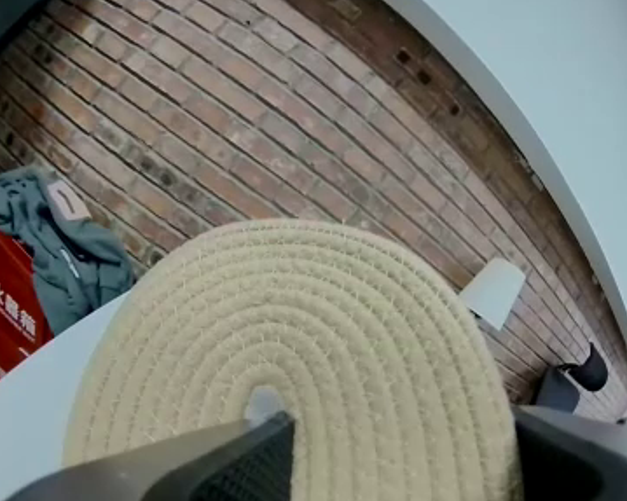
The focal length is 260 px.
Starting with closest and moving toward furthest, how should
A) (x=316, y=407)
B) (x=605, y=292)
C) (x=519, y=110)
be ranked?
(x=316, y=407)
(x=519, y=110)
(x=605, y=292)

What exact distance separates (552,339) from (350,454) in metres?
1.245

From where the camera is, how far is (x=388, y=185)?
64.8 centimetres

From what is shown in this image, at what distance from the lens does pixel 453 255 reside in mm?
685

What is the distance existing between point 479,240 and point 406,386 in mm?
768

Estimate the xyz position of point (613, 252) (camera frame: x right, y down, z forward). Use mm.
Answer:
(1051, -32, 556)

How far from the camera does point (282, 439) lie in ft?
0.236

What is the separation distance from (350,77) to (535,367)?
127.2 centimetres

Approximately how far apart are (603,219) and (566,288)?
349 millimetres

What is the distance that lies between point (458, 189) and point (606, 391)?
6.260ft

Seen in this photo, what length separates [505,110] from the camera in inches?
20.76

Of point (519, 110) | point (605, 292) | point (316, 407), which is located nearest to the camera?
point (316, 407)

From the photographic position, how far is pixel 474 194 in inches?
25.91

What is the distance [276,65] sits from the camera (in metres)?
0.592

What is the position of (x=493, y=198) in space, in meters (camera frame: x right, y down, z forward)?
(0.521, -0.173, 0.661)

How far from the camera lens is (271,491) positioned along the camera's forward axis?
64 millimetres

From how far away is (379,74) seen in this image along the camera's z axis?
60.0 centimetres

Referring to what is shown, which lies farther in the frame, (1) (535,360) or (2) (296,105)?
(1) (535,360)

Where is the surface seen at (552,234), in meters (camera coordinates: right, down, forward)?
(0.830, -0.082, 0.687)

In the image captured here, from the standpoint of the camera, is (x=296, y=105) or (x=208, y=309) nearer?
(x=208, y=309)

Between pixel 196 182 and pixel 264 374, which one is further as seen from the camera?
pixel 196 182

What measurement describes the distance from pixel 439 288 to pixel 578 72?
935mm

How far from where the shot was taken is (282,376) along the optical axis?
0.089 metres
